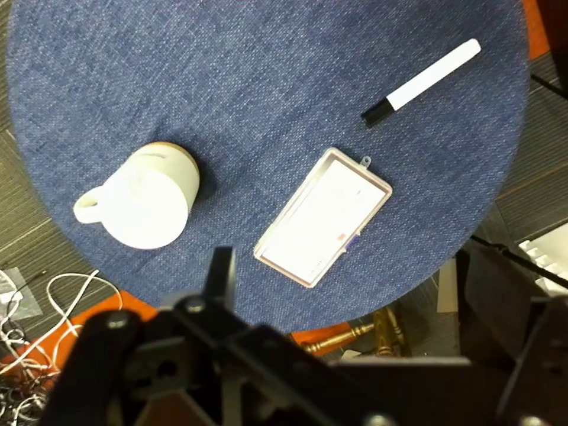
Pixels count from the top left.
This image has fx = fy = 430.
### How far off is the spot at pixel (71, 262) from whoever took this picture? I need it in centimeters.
143 cm

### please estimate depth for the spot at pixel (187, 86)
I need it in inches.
19 in

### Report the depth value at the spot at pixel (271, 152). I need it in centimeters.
52 cm

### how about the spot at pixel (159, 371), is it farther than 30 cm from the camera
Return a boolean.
False

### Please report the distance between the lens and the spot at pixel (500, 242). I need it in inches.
53 in

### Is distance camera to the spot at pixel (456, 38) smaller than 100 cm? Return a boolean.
True

